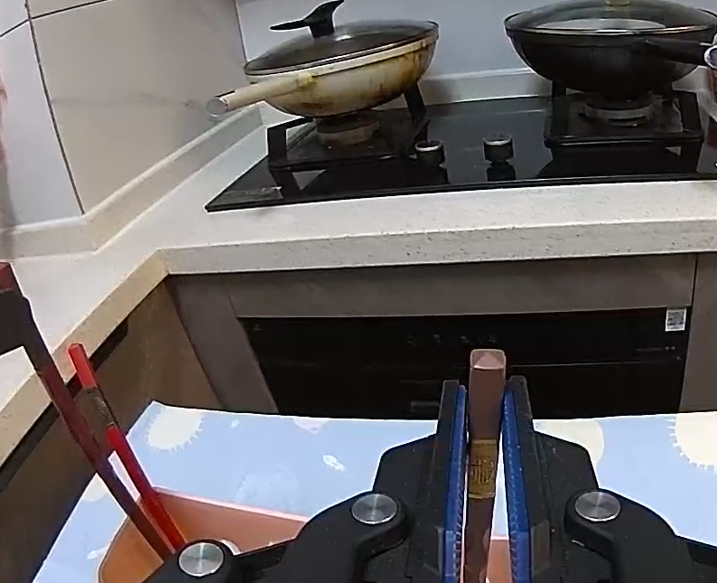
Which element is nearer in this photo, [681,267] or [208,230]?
[681,267]

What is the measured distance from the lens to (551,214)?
0.568 meters

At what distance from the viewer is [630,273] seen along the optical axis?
561 millimetres

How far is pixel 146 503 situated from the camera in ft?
0.762

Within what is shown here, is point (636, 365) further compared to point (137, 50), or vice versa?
point (137, 50)

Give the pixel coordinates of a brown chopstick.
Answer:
[483,450]

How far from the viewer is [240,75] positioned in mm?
1158

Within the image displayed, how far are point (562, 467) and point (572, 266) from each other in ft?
1.757

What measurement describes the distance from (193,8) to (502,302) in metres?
0.836

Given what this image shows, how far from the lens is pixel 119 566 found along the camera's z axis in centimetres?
21.3

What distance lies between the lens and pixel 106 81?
0.789 meters

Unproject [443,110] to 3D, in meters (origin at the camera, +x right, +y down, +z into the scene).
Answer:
(0.150, -0.334, 0.992)

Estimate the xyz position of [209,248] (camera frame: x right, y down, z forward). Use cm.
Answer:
(-19.3, -5.3, 70.4)

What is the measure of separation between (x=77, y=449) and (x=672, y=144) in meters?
0.850

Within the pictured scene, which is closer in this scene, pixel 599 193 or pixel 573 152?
pixel 599 193

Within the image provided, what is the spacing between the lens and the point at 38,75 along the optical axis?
664mm

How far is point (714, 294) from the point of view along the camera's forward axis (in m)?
0.543

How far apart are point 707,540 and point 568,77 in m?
0.621
